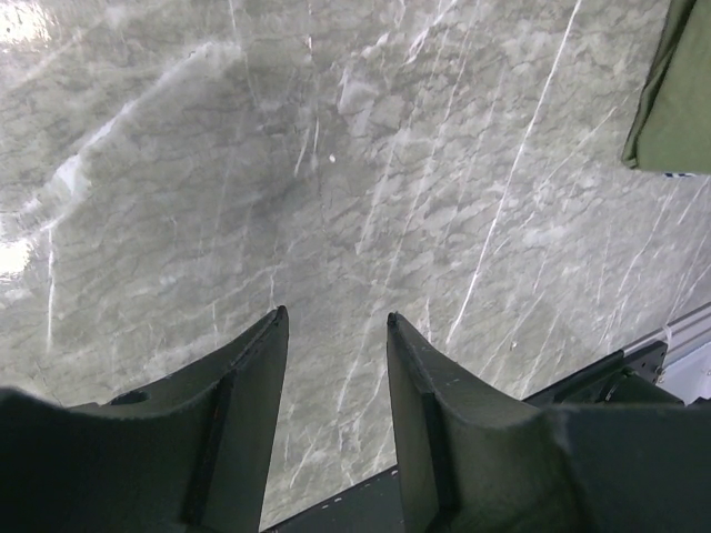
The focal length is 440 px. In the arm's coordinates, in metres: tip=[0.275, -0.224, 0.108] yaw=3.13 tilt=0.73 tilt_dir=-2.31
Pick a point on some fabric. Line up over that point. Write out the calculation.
Fabric: at (670, 136)
Where the gripper would land: (248, 246)
Gap right in the image: about 0.332 m
Gap up in the image: about 0.050 m
Image right, in the arm's axes = (cos(yaw), sin(yaw)) = (cos(3.13), sin(3.13)) = (-1.000, 0.012)
Image up, in the arm's axes = (-sin(yaw), cos(yaw)) = (-0.012, -1.000)
Move = gap right * image right + gap up * image up = 0.332 * (-1.000, 0.012) + 0.050 * (-0.012, -1.000) = (-0.333, -0.046) m
Target = tip + move = (0.275, -0.224) + (-0.333, -0.046) = (-0.058, -0.270) m
Length of the move = sqrt((-0.333)^2 + (-0.046)^2) = 0.336 m
Lined up to begin with (within 0.02 m)? 0.336 >= 0.02, so no
